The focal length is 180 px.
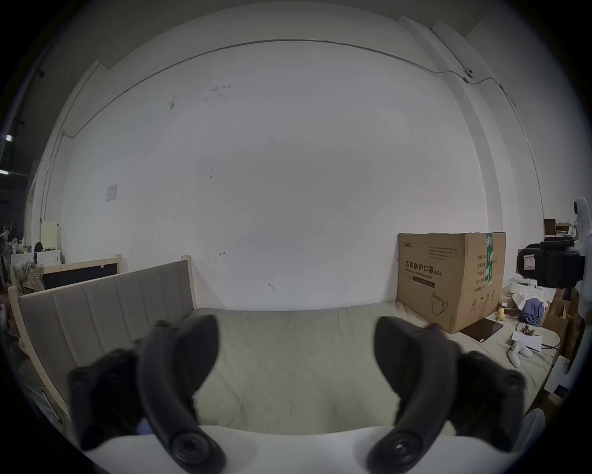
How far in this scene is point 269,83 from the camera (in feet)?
3.650

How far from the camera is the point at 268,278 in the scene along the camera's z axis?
1.134m

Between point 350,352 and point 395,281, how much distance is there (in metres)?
0.769

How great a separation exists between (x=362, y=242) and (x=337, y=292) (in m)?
0.383

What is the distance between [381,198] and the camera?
1142mm

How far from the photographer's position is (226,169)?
3.664 ft

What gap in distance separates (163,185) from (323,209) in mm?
1262

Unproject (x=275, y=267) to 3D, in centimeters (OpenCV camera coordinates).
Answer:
(-13.8, 19.7, 113.4)

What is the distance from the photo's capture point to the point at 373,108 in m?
1.124

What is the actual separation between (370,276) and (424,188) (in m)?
0.859

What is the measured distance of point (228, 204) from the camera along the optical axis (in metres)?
1.121

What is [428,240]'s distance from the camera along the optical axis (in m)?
0.817

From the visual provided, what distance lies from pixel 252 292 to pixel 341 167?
106.1cm

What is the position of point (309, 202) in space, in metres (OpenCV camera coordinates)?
(0.086, -0.230, 1.134)

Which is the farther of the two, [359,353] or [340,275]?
[340,275]

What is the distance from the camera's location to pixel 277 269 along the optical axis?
1.135 m

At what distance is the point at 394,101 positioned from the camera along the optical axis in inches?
44.21

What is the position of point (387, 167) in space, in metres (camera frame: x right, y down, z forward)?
(0.687, -0.530, 1.137)

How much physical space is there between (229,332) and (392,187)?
4.651 feet

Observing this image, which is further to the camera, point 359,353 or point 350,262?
point 350,262
